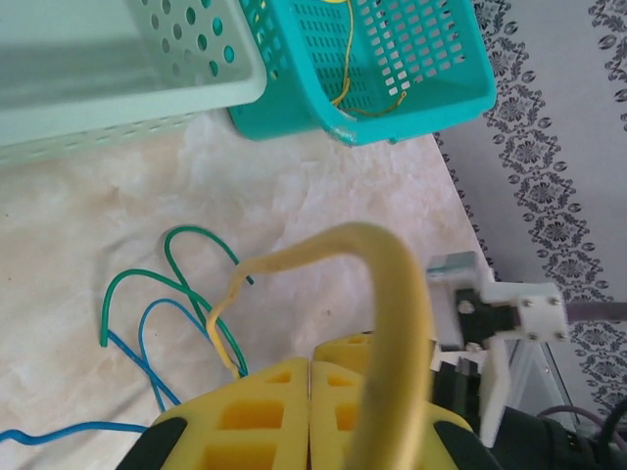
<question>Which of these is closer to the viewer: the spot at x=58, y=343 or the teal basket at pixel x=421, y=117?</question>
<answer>The spot at x=58, y=343, by the look of it.</answer>
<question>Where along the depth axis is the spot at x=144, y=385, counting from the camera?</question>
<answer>It's about 20.8 cm away.</answer>
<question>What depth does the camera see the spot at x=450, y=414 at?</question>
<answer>Depth: 6.7 cm.</answer>
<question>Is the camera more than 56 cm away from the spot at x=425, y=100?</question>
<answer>No.</answer>
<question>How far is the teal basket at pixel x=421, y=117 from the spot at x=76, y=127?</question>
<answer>Estimated: 19.9 cm.</answer>
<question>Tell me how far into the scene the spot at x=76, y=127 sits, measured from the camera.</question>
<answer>That's 13.2 cm.</answer>
